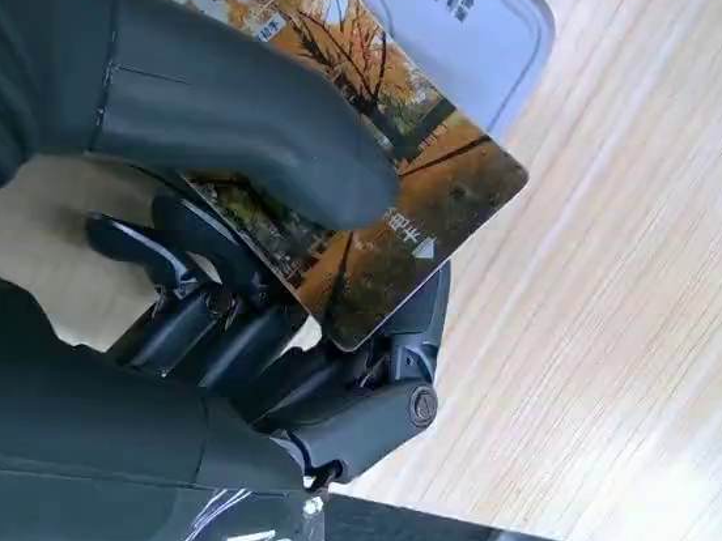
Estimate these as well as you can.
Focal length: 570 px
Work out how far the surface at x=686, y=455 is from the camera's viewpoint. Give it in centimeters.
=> 28.6 cm
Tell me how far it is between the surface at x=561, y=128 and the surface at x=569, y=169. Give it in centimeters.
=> 1.6 cm
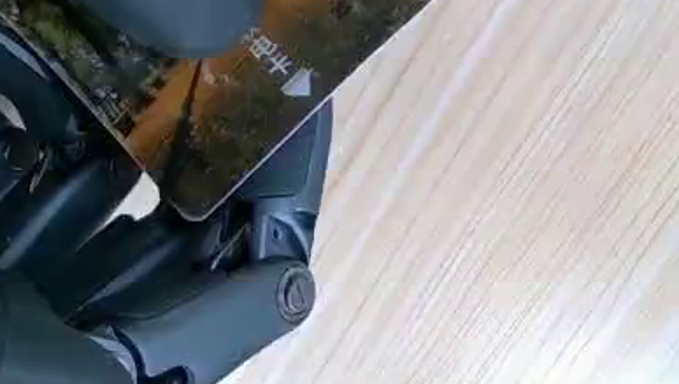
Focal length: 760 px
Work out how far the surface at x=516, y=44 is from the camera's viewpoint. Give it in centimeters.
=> 22.6 cm
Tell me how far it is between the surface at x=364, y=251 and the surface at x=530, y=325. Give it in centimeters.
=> 7.9 cm
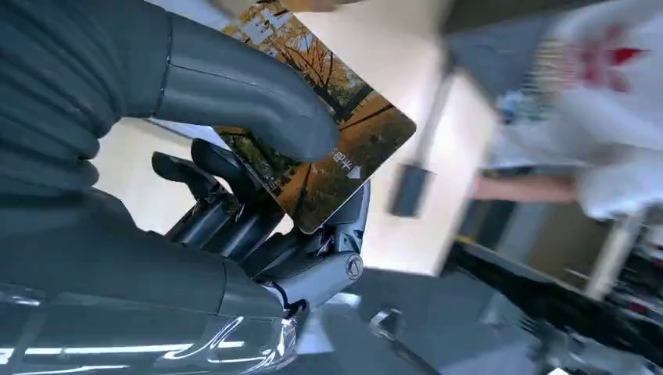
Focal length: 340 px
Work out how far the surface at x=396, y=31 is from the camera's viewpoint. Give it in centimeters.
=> 37.4 cm
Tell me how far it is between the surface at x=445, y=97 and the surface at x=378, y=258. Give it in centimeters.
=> 24.4 cm
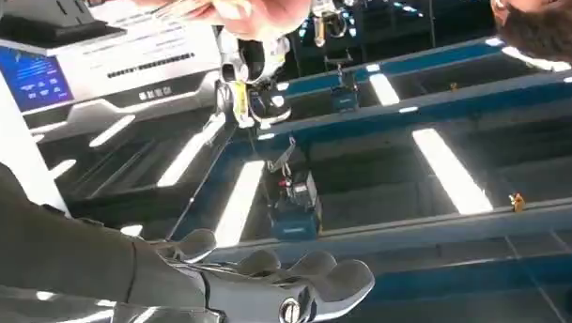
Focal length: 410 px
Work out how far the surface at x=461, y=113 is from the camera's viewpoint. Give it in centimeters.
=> 449.4 cm
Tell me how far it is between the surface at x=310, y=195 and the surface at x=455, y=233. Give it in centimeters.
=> 90.4 cm
